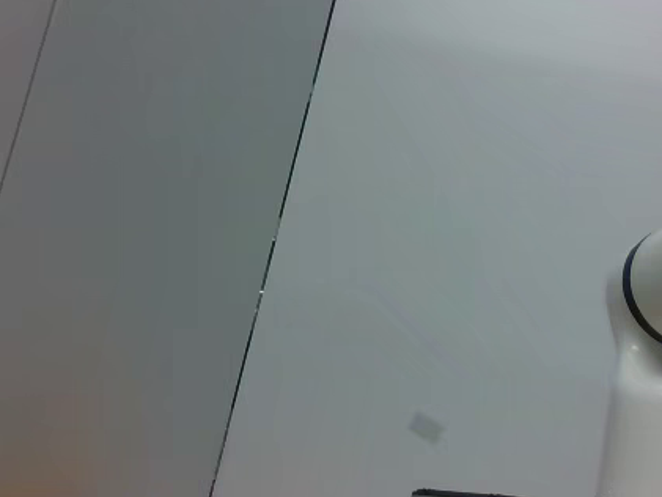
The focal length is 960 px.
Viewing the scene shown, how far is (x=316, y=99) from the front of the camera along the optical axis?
1030 millimetres

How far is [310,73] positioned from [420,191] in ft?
0.58

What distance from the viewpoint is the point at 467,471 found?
918 mm

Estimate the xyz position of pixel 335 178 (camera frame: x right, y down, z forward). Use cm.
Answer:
(0.5, -7.4, 100.7)

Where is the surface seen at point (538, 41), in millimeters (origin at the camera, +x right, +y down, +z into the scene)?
(207, -207, 985)

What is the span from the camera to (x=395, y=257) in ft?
3.20

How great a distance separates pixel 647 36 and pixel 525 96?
4.88 inches

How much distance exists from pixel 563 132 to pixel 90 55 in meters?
0.48

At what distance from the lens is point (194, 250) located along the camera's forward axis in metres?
0.87

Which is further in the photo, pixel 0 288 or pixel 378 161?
pixel 378 161

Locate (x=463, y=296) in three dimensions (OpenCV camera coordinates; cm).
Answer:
(12.9, 4.7, 95.3)

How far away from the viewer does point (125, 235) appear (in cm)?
77.1

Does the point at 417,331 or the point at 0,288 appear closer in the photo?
the point at 0,288

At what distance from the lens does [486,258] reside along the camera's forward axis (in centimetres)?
95.5

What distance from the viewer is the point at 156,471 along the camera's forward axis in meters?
0.86

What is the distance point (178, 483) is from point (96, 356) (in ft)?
0.67

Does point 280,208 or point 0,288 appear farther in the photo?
point 280,208

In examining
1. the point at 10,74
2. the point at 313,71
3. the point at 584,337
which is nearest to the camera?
the point at 10,74

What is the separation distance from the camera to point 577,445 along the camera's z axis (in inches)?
35.41

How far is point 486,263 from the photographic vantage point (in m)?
0.95

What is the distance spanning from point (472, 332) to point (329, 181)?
0.708 feet

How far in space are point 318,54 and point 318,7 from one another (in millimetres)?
49

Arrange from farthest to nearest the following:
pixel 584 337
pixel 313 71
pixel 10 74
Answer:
1. pixel 313 71
2. pixel 584 337
3. pixel 10 74
